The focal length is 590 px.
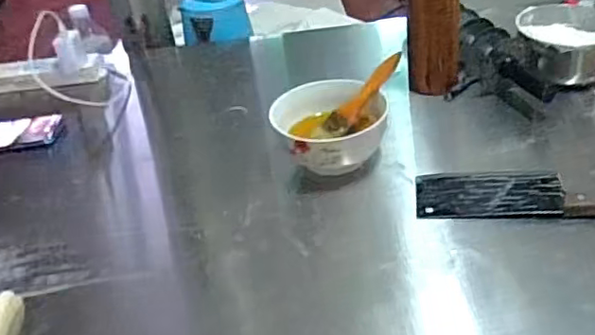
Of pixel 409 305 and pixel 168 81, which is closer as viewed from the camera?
pixel 409 305

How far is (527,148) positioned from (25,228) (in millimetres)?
652

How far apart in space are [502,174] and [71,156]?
2.002ft

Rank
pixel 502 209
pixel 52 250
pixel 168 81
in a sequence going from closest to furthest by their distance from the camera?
pixel 502 209, pixel 52 250, pixel 168 81

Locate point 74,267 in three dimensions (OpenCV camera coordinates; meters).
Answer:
(-0.238, 0.107, 0.710)

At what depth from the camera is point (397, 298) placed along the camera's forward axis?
599 mm

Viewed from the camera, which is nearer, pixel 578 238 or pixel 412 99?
pixel 578 238

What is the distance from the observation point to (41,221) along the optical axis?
78.6cm

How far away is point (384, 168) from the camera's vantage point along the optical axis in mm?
771

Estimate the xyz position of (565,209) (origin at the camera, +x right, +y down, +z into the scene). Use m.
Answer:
(0.310, 0.051, 0.645)

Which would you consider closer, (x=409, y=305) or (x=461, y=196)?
(x=409, y=305)

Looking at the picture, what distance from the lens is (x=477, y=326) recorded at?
1.839 ft

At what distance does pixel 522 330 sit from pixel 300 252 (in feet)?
0.815

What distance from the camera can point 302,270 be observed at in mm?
638

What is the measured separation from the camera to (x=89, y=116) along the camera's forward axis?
1023 millimetres

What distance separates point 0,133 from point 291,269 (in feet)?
1.820

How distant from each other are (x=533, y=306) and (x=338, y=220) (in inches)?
9.58

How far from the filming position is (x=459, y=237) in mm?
652

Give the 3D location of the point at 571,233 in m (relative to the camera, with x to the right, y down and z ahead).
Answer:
(0.311, 0.076, 0.631)

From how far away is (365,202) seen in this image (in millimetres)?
725

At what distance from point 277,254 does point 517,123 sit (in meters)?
0.423

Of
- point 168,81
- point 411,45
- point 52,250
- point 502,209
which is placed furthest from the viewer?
point 168,81

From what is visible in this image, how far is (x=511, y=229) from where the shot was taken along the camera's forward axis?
650 millimetres
